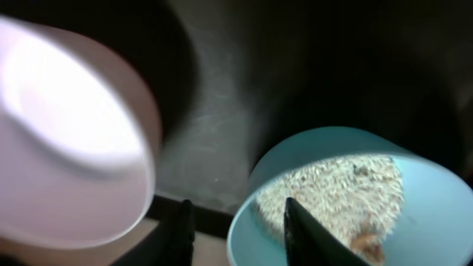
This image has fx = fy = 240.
What's the planar correction from the current tool axis to the bowl seen at column 429, row 241? Tell me briefly. Correction is 11.3 cm right and 4.3 cm down.
Guess how far the bowl seen at column 429, row 241 is from the lens. Tell me briefly. Looks like 13.7 cm.
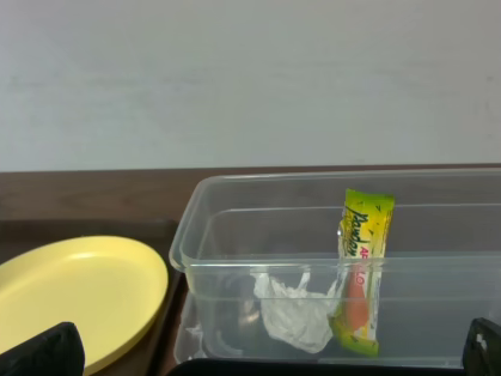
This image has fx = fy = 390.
Guess how far the snack wrapper seen at column 368, row 210 is from the lens. Tell me briefly. Looks like 32.6 cm.
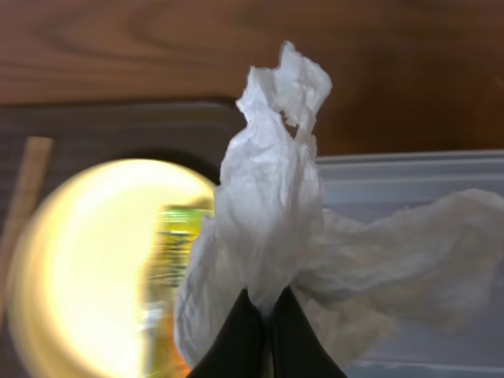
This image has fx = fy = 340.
Guess how far the yellow plate seen at column 84, row 251 is from the lens. Tell me briefly. Looks like 27.2 cm.
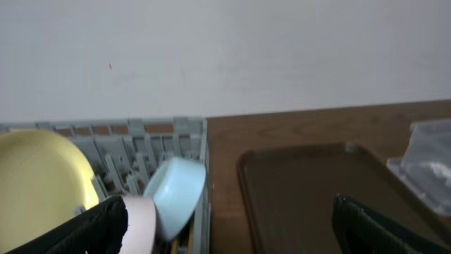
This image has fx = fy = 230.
Guess how far the white bowl seen at column 174, row 188 is from the lens. Tell me briefly. Looks like 29.2 cm.
